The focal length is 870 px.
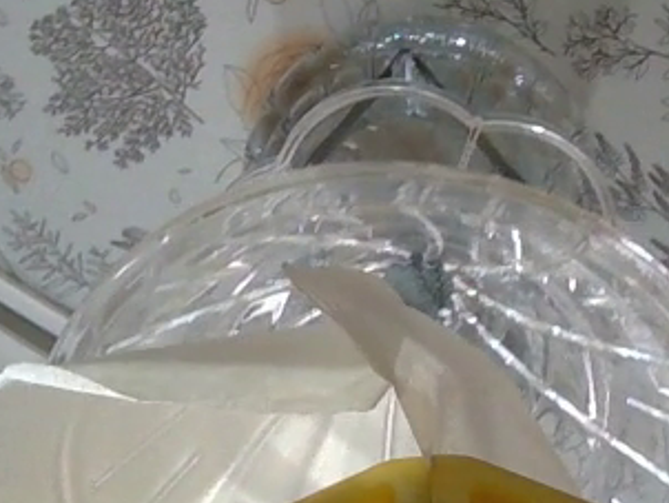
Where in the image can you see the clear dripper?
[634, 326]

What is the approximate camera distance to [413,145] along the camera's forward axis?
28.1 cm

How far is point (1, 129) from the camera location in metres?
0.30

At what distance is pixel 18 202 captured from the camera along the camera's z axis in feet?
1.01

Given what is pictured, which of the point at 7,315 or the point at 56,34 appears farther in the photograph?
the point at 7,315

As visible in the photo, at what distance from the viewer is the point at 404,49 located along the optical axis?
0.27m

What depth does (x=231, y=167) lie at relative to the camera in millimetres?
292

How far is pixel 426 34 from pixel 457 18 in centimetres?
1.1

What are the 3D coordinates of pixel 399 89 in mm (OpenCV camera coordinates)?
(21, -52, 275)

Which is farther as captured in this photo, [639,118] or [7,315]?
[7,315]

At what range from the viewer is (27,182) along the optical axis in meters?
0.30

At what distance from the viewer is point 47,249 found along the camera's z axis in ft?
1.02

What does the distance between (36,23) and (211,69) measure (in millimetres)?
58

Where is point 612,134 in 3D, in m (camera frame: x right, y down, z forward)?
(0.090, -0.038, 0.272)

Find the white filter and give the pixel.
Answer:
(125, 470)

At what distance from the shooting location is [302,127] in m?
0.28

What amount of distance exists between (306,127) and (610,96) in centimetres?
9.9

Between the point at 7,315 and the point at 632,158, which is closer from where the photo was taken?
the point at 632,158

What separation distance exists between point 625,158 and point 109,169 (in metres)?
0.17
